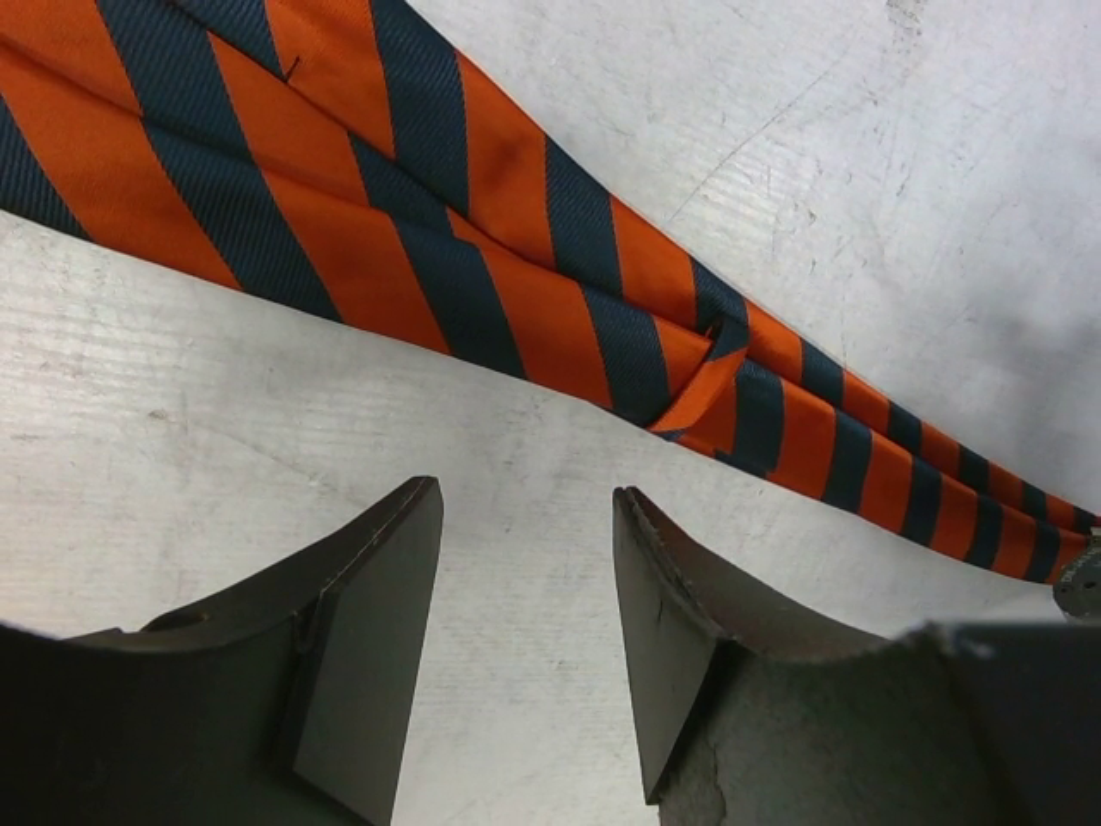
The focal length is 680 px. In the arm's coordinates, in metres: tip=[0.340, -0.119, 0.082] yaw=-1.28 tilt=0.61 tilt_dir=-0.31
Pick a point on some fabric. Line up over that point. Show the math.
Fabric: pixel (307, 155)
Spot straight below the gripper: (453, 396)
Gap right in the picture ≈ -0.033 m
Gap up in the picture ≈ 0.070 m
Picture right, in the arm's axes = (cos(yaw), sin(yaw)) = (cos(-1.28), sin(-1.28)) = (0.287, -0.958)
Picture up, in the arm's axes = (-sin(yaw), cos(yaw)) = (0.958, 0.287)
Move = gap right × picture right + gap up × picture up = -0.033 × (0.287, -0.958) + 0.070 × (0.958, 0.287) = (0.058, 0.052) m
New position = tip + move = (0.340, -0.119) + (0.058, 0.052) = (0.398, -0.067) m
Length of the move = √(0.058² + 0.052²) = 0.078 m
Already lined up (within 0.02 m)? 0.078 ≥ 0.02, so no
